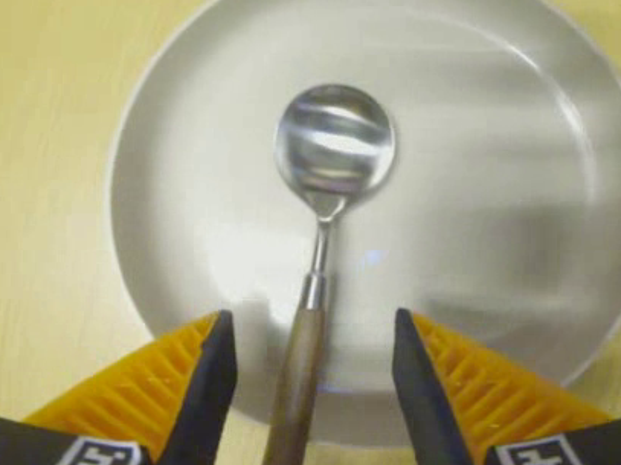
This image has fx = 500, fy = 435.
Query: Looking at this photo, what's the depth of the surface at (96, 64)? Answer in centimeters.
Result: 20.8 cm.
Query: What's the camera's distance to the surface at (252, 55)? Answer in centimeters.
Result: 19.4 cm.
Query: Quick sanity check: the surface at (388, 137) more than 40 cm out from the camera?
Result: No.
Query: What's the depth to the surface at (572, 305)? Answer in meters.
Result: 0.173 m.
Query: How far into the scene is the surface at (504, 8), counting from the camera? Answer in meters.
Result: 0.185 m.
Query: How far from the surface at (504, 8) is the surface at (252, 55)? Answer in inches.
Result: 4.5 in.
